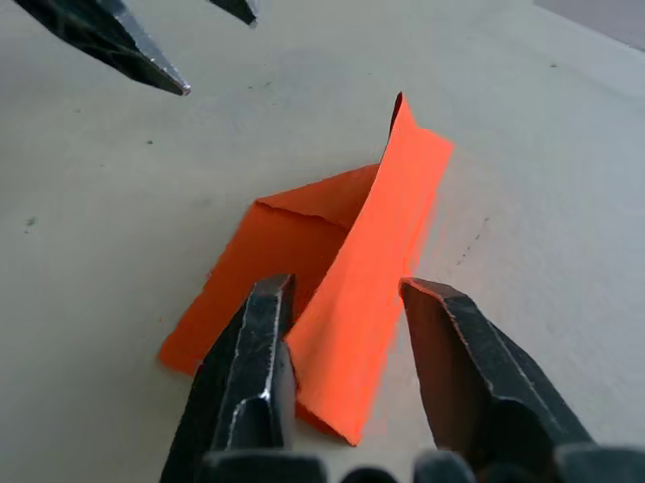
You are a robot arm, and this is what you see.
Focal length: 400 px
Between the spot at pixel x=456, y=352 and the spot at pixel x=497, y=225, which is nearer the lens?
the spot at pixel x=456, y=352
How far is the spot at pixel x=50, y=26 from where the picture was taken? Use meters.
around 0.130 meters
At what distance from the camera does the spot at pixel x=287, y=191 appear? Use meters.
around 0.183 meters
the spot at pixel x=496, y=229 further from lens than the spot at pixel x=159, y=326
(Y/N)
Y
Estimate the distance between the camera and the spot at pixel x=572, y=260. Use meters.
around 0.165 meters
